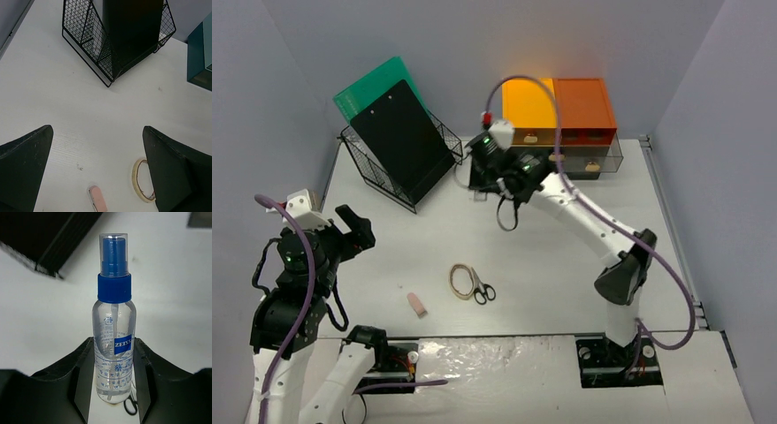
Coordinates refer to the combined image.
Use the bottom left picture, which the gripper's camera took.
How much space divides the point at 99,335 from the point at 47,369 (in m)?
0.053

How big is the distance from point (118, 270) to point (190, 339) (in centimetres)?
31.7

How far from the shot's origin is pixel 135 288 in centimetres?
39.4

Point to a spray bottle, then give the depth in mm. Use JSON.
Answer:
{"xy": [114, 318], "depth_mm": 120}

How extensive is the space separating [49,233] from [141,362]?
440 mm

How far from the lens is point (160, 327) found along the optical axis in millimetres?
381

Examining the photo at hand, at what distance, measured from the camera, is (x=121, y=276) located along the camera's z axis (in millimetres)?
113

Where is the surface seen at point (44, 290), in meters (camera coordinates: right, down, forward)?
(-0.160, -0.072, 0.458)

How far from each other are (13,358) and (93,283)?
0.307 meters

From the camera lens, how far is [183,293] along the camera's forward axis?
366 mm

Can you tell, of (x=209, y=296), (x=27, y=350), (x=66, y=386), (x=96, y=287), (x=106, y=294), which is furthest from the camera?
(x=27, y=350)

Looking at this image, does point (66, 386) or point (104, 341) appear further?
point (104, 341)

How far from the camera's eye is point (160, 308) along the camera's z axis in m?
0.380

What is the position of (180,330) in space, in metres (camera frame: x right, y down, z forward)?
(0.162, 0.026, 0.369)

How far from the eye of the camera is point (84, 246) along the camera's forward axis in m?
0.424

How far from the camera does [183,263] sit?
0.364m

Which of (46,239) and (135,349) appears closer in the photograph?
(135,349)

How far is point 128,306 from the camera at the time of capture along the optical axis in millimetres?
122
